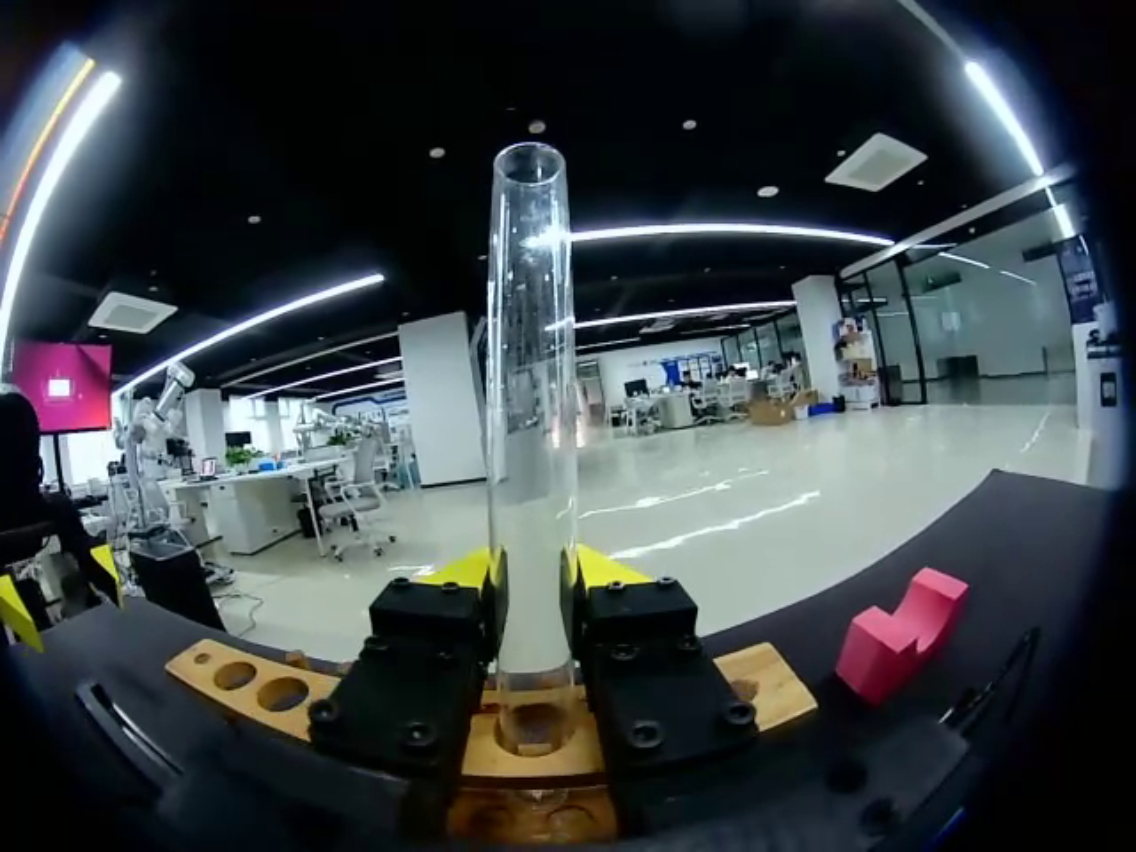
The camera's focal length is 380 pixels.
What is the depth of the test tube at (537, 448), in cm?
9.5
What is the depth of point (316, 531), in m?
2.668
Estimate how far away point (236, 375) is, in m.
4.710
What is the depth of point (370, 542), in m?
2.718
